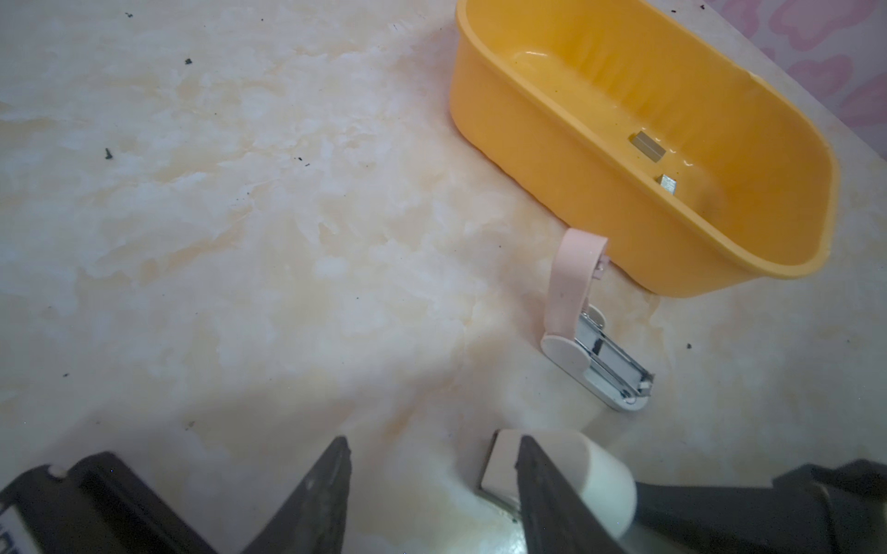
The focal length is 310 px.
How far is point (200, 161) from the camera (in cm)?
18.3
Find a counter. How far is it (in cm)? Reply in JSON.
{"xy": [240, 240], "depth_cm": 16.9}
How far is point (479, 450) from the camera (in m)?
0.153
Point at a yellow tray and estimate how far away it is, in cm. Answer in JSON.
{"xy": [528, 139], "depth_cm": 18.5}
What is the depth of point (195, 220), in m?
0.169
